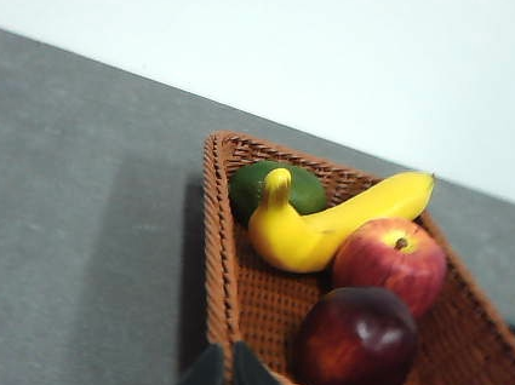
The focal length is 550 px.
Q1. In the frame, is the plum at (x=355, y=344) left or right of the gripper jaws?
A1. right

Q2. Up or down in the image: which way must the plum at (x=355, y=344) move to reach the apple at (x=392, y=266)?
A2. up

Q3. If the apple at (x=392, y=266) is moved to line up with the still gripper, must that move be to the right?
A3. nope

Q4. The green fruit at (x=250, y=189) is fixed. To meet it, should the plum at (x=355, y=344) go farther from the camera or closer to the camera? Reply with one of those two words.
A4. farther

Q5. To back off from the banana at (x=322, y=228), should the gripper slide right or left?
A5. left

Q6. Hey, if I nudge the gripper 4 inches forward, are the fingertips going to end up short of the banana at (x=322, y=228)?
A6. yep

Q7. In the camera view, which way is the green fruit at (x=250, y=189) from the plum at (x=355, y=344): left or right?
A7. left

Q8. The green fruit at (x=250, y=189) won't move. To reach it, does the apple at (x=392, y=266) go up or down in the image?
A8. up

